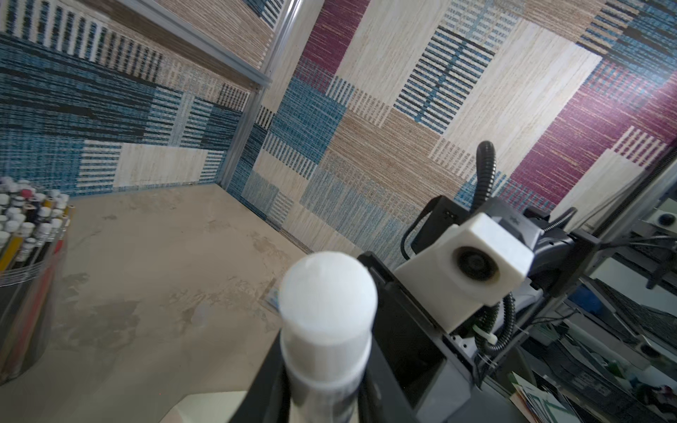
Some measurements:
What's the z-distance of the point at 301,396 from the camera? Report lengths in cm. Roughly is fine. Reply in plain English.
The point at 301,396 lies at roughly 7 cm from the camera.
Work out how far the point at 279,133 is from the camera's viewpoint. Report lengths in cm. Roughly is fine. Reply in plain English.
The distance from the camera to the point at 279,133 is 82 cm.
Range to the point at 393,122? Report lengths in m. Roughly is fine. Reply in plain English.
From where the picture was taken, the point at 393,122 is about 0.70 m away.
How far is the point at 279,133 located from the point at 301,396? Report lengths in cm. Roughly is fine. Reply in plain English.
Taking depth into account, the point at 279,133 and the point at 301,396 are 82 cm apart.
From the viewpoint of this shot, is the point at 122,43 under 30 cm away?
nope
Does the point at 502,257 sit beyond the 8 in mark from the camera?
nope
